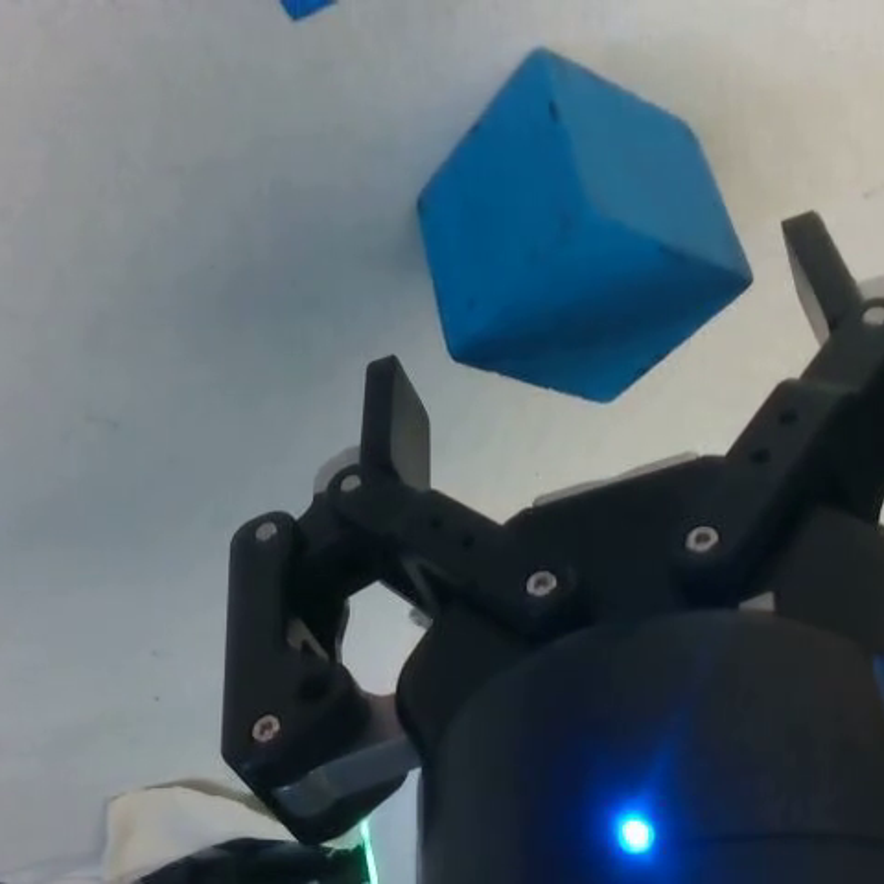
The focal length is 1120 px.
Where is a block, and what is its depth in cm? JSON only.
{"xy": [579, 231], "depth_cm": 21.5}
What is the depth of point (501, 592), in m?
0.144
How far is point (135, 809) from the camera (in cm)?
60.0
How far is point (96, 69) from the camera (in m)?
0.226
